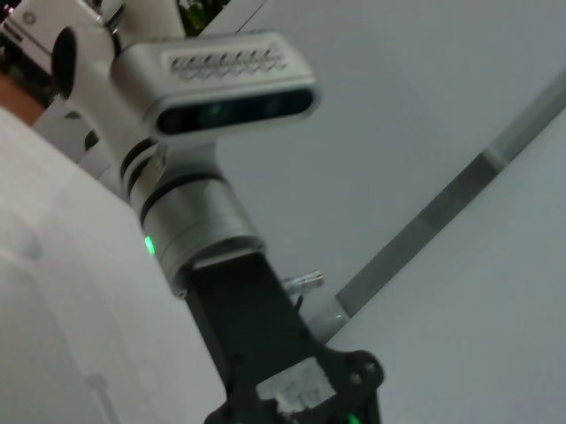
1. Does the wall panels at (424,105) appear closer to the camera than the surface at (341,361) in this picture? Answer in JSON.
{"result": false}
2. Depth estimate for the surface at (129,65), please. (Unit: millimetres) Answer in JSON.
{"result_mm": 280}
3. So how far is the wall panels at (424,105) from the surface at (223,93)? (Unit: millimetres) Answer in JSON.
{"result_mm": 681}
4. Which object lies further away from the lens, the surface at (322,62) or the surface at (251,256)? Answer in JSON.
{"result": "surface at (322,62)"}
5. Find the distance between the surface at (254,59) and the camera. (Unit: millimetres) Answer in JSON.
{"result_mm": 298}
